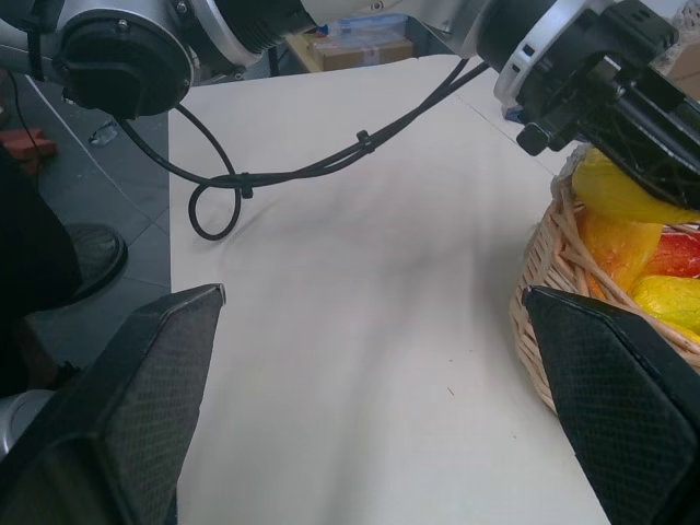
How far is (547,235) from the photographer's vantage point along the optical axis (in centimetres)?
23.0

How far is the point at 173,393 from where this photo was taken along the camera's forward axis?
0.073 meters

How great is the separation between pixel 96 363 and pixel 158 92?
21.1cm

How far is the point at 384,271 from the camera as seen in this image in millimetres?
339

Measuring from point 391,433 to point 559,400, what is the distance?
175 mm

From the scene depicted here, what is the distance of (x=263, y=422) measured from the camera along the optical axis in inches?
9.88

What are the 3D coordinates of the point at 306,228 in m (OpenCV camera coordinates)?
(-0.034, -0.029, 0.380)

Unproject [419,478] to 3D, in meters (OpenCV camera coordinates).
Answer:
(0.039, 0.115, 0.228)

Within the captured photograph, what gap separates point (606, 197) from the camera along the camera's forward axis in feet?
0.701

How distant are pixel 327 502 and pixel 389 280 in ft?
0.532

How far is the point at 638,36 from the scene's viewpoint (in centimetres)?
16.8

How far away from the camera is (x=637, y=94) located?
175 millimetres

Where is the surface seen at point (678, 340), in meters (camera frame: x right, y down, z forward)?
(0.141, 0.034, 0.182)

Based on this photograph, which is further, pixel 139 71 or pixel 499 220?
pixel 499 220

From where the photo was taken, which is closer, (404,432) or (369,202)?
(404,432)

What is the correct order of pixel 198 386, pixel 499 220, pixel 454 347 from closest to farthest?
pixel 198 386 < pixel 454 347 < pixel 499 220

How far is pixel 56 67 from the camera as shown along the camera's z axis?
0.731 ft

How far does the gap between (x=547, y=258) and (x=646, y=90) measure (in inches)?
3.47

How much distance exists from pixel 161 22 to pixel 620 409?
0.246 meters

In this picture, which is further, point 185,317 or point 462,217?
point 462,217

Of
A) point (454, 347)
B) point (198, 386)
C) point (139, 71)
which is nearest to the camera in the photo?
point (198, 386)

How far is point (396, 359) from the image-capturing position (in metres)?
0.281

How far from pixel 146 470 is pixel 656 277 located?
1.032 ft
